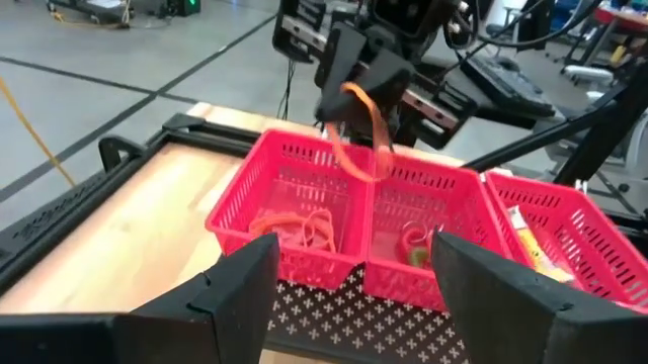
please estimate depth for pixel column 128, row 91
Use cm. 243.8 centimetres.
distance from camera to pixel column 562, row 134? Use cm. 50.5 centimetres.
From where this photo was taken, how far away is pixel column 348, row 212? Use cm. 32.6 centimetres.
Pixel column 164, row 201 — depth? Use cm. 49.0 centimetres.
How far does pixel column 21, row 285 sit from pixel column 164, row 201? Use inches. 7.2 inches.
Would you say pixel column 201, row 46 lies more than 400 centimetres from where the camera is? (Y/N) N.
